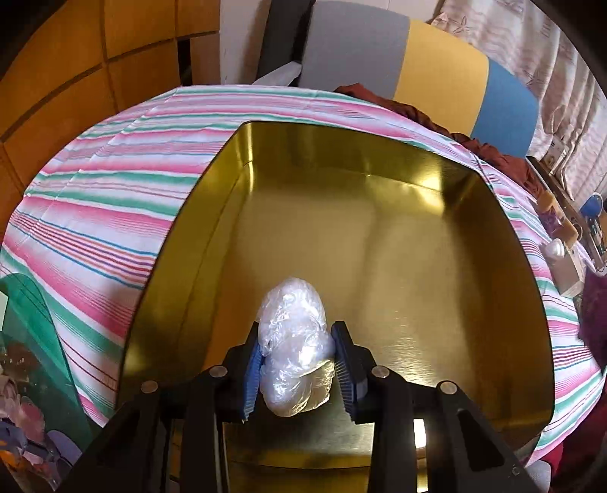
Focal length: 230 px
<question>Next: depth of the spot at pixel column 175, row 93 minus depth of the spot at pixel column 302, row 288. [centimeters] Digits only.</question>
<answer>26.9</answer>
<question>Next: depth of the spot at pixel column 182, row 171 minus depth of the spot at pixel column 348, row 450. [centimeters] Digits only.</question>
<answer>11.6</answer>
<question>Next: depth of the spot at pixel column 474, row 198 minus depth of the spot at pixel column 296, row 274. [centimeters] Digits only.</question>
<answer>3.9</answer>
